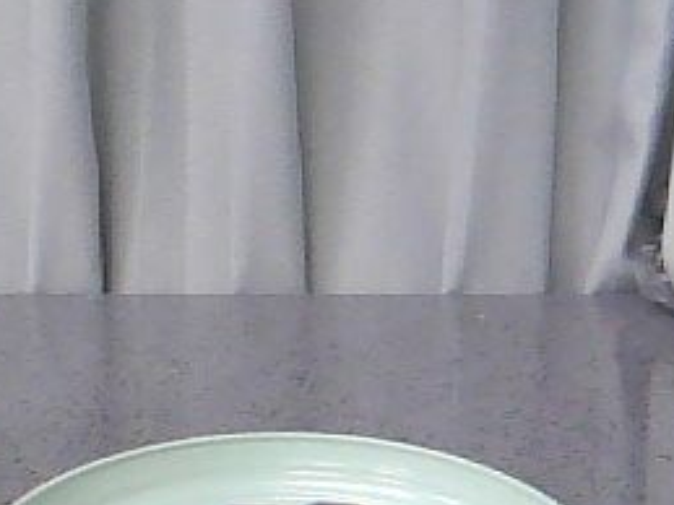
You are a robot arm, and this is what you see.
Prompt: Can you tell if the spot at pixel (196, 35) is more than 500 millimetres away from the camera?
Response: Yes

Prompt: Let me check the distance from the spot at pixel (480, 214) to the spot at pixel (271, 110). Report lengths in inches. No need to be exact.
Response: 6 inches or so.

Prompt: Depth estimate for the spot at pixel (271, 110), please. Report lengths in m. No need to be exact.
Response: Maybe 0.78 metres.

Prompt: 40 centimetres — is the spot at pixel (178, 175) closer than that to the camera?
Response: No

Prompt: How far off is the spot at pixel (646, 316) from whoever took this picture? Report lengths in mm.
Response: About 778 millimetres.

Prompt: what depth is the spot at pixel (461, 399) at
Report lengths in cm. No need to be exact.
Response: 62 centimetres or so.

